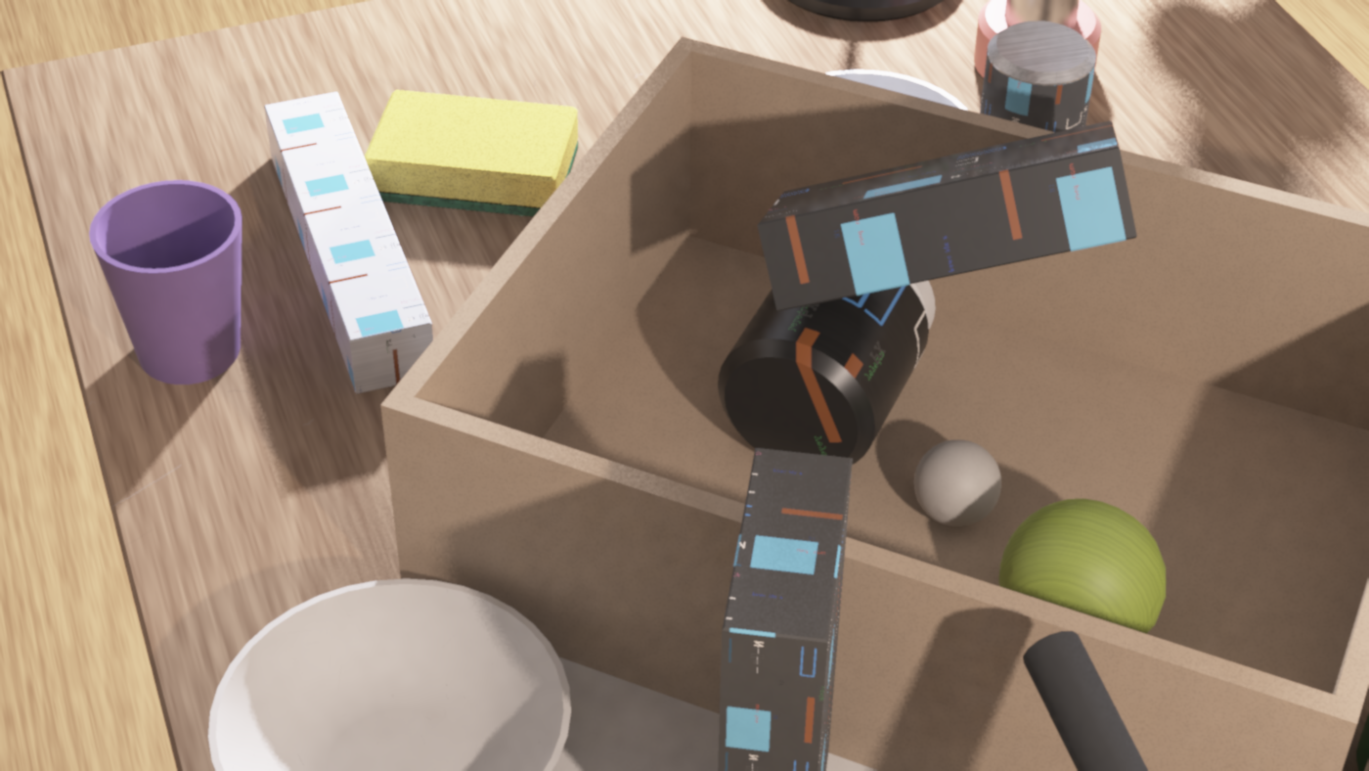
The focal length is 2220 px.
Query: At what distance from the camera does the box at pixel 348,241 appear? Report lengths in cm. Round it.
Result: about 113 cm
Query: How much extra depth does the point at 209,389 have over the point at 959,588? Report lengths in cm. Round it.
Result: about 26 cm
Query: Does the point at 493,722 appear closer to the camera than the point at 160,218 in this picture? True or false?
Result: true
